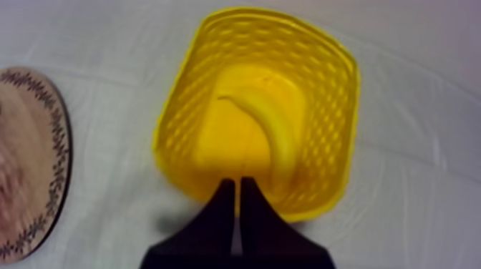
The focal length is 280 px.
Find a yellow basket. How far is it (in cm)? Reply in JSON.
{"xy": [337, 94], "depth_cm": 31.0}
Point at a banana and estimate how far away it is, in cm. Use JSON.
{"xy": [268, 124], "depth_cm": 35.4}
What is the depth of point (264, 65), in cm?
36.3
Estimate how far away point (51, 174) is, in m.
0.287
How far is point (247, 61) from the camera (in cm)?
35.7
